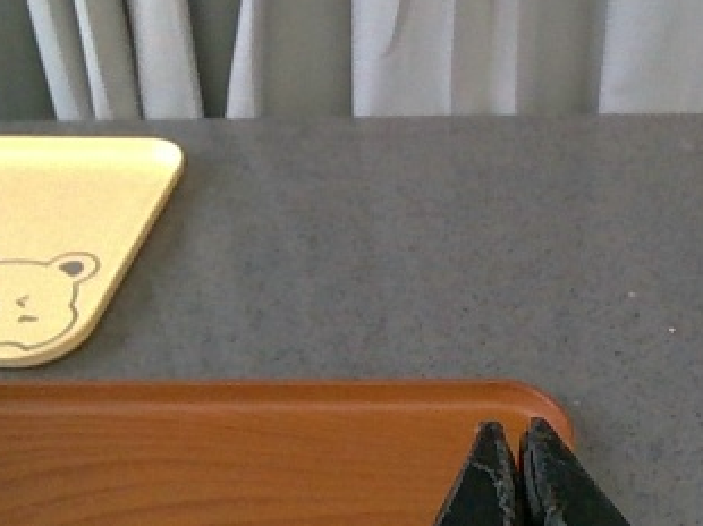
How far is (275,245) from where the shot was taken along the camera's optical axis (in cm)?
54.7

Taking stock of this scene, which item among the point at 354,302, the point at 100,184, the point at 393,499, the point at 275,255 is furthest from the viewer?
the point at 100,184

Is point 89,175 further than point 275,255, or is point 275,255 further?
point 89,175

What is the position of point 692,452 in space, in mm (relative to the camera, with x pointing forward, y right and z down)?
(391, 152, 85)

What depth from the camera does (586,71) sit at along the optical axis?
653mm

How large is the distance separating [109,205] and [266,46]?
0.163 meters

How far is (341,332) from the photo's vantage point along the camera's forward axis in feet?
1.569

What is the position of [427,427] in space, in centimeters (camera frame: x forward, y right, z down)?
(41.3, 3.5, 7.5)

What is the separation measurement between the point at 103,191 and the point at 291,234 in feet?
0.466

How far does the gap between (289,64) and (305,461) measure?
1.157 feet

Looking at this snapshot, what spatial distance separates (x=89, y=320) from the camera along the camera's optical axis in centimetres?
48.7

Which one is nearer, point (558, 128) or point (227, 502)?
point (227, 502)

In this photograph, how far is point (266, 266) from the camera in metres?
0.530

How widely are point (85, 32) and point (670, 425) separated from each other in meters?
0.480

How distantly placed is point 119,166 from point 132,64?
9.5cm

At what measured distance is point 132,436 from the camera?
1.400 feet

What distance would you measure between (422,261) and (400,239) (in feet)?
0.086

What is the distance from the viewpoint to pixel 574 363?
0.443 m

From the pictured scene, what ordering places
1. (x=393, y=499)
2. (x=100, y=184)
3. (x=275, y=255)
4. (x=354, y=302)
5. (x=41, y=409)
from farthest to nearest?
(x=100, y=184), (x=275, y=255), (x=354, y=302), (x=41, y=409), (x=393, y=499)

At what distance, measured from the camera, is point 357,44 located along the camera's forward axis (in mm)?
638

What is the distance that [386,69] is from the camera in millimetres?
641

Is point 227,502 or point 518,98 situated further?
point 518,98

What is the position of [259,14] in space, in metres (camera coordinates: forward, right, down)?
(0.635, -0.063, -0.173)
